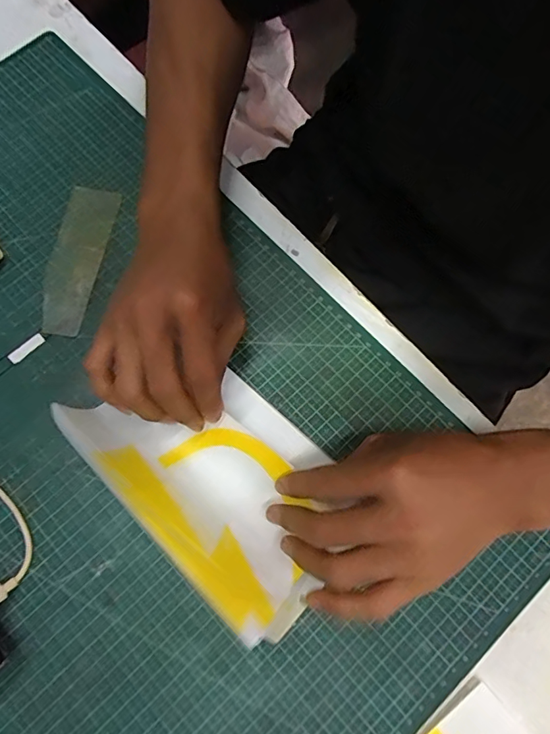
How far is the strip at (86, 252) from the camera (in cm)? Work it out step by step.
Endpoints: (99, 189), (51, 334)
Actual span ≈ 11.8 cm
Span in pixels = √((99 − 51)² + (334 − 189)²) = 153 px
Focal length ≈ 480 px
Distance = focal length × actual span / span in pixels = 480 × 11.8 / 153 = 37.0 cm
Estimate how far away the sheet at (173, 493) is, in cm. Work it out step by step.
Endpoints: (71, 407), (276, 643)
Actual span ≈ 19.5 cm
Span in pixels = √((276 − 71)² + (643 − 407)²) = 313 px
Distance = focal length × actual span / span in pixels = 480 × 19.5 / 313 = 29.9 cm
